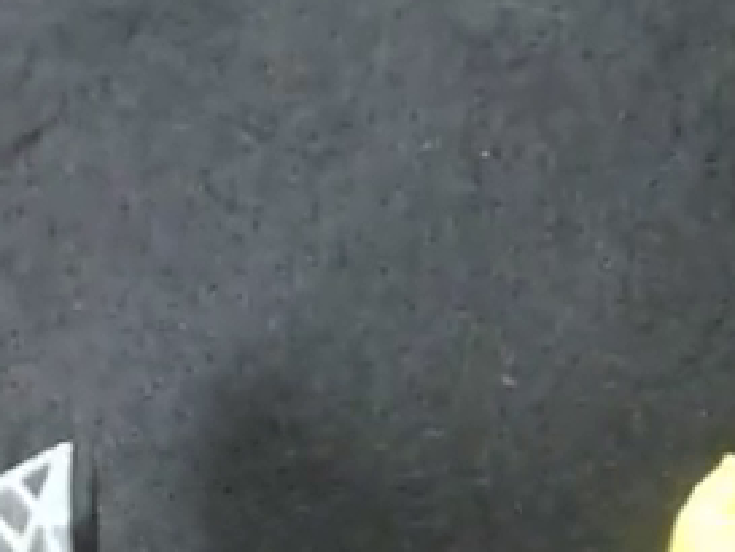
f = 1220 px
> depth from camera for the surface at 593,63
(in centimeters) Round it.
15 centimeters.
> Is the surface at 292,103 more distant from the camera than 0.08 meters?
Yes.
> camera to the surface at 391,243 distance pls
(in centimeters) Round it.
15 centimeters.
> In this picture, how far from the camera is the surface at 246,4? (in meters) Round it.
0.14 meters.
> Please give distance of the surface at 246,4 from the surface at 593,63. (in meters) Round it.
0.04 meters.
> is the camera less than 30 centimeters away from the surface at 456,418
Yes.
